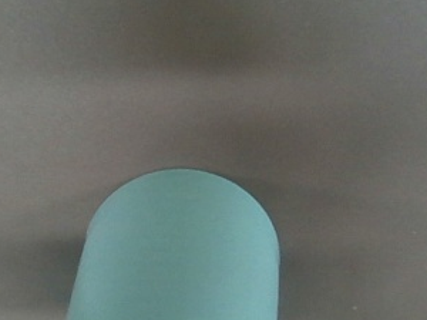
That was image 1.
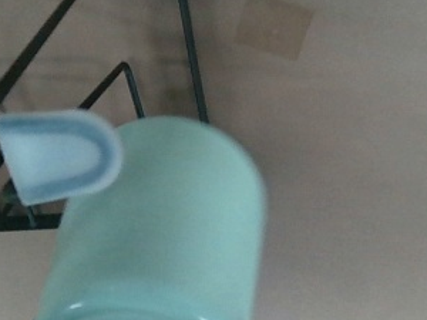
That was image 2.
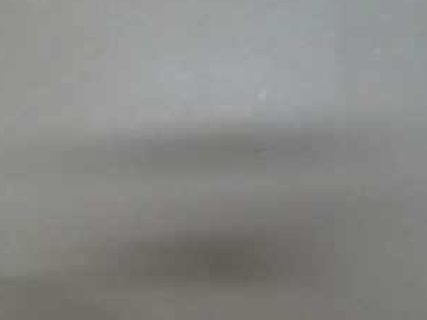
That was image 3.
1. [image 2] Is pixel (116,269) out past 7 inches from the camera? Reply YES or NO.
NO
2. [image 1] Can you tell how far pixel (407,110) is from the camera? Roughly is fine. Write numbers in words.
Seven inches
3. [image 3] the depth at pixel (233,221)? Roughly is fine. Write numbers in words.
Seventeen inches
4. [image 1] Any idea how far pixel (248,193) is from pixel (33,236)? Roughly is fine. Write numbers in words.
Three inches
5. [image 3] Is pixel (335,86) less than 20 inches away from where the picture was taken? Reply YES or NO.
YES
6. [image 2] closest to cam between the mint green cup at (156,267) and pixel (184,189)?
The mint green cup at (156,267)
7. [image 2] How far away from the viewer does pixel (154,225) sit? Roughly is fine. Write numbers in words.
Six inches
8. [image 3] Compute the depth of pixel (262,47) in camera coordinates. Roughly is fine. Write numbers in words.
Seventeen inches
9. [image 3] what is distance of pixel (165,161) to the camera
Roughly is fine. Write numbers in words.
Seventeen inches
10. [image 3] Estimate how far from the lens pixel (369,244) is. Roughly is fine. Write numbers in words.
Seventeen inches
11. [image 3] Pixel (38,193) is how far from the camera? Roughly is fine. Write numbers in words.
Eighteen inches
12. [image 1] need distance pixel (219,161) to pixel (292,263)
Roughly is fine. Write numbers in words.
Two inches
